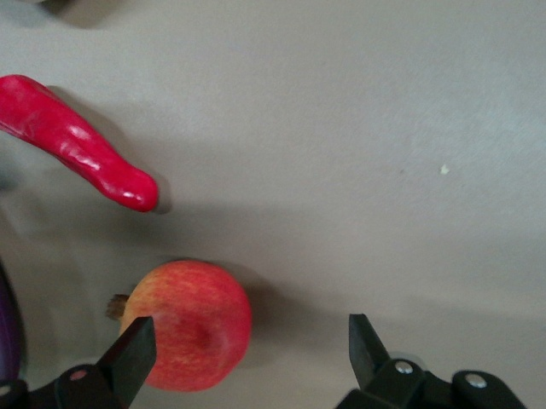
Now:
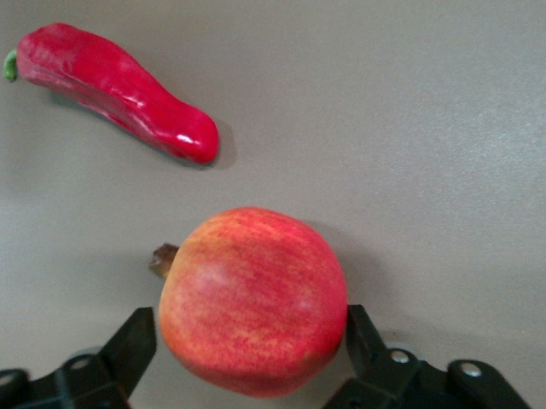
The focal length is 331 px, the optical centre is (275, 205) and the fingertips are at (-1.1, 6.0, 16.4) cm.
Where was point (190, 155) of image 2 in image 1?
[135, 208]
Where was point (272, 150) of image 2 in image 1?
[201, 200]
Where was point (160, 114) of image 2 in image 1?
[110, 175]
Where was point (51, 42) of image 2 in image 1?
[13, 103]
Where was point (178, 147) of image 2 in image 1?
[125, 203]
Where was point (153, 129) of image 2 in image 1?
[106, 187]
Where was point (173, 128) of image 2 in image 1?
[121, 187]
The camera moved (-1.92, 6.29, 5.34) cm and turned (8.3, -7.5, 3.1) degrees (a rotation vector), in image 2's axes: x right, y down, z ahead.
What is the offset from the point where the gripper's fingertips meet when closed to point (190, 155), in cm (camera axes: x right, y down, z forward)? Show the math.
In image 1: (135, 208)
Lens distortion: small
Corrected for the turn = (135, 208) rotated by (-8.3, 7.5, -3.1) degrees = (184, 261)
Shift in y = 261 - 155 = 106 px
Pixels from centre = 261 - 205 = 56 px
Depth = (focal length * move down - pixels from centre * move ahead) / shift = (331 * 6.29 - 56 * 5.34) / 106 = (2081.99 - 299.04) / 106 = 1782.95 / 106 = 16.8 cm
Right of the camera = (x - centre x) * depth / focal length = (190 - 275) * 16.8 / 331 = -4.3 cm
Down from the camera = (y - centre y) * depth / focal length = (155 - 205) * 16.8 / 331 = -2.5 cm
From the fingertips = (right, down, depth) - fingertips = (-4.3, -2.5, 16.8) - (-1.1, 6.0, 16.4) = (-3.2, -8.5, 0.4) cm
If I closed now, would that point be between the fingertips? no
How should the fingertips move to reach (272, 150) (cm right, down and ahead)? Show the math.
In image 1: (201, 200)
Lens distortion: small
Corrected for the turn = (201, 200) rotated by (-8.3, 7.5, -3.1) degrees = (246, 251)
Shift in y = 251 - 150 = 101 px
Pixels from centre = 251 - 205 = 46 px
Depth = (focal length * move down - pixels from centre * move ahead) / shift = (331 * 6.29 - 46 * 5.34) / 101 = (2081.99 - 245.64) / 101 = 1836.35 / 101 = 18.2 cm
Right of the camera = (x - centre x) * depth / focal length = (272 - 275) * 18.2 / 331 = -0.2 cm
Down from the camera = (y - centre y) * depth / focal length = (150 - 205) * 18.2 / 331 = -3.0 cm
From the fingertips = (right, down, depth) - fingertips = (-0.2, -3.0, 18.2) - (-1.1, 6.0, 16.4) = (0.9, -9.0, 1.8) cm
If I closed now, would that point be between the fingertips? no
